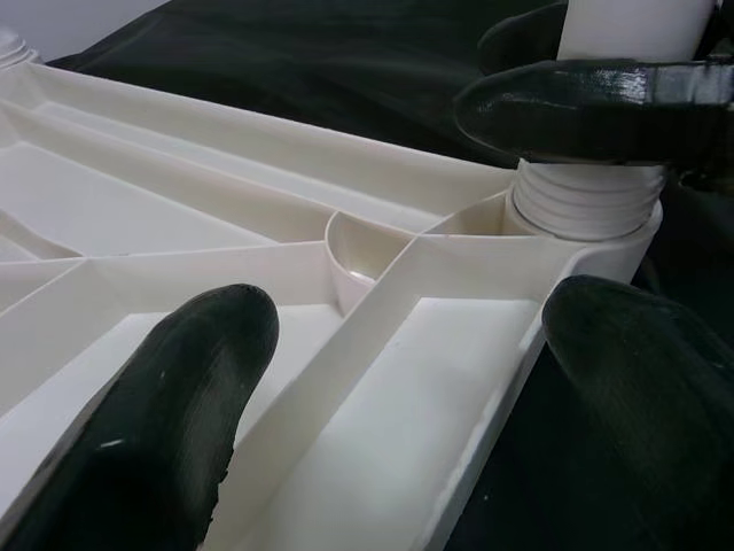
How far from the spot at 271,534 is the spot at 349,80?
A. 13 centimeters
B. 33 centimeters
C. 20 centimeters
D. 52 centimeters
B. 33 centimeters
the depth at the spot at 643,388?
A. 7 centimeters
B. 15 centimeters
A. 7 centimeters
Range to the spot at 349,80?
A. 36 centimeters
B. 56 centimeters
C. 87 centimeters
A. 36 centimeters
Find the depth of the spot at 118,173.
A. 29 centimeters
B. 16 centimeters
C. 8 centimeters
A. 29 centimeters
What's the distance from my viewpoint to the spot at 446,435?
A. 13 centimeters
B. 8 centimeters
A. 13 centimeters
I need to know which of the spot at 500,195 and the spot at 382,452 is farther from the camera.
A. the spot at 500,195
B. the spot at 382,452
A. the spot at 500,195
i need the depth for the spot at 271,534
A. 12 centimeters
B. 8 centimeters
A. 12 centimeters
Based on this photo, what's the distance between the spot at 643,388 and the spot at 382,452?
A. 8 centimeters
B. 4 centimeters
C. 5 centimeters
A. 8 centimeters
